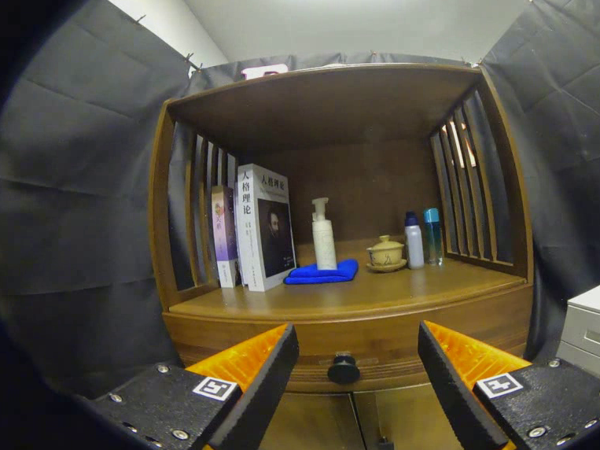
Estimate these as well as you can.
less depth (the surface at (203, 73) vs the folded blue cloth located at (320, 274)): the folded blue cloth located at (320, 274)
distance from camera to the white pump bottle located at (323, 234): 55.2 centimetres
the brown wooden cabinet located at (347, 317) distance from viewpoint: 29.1 centimetres
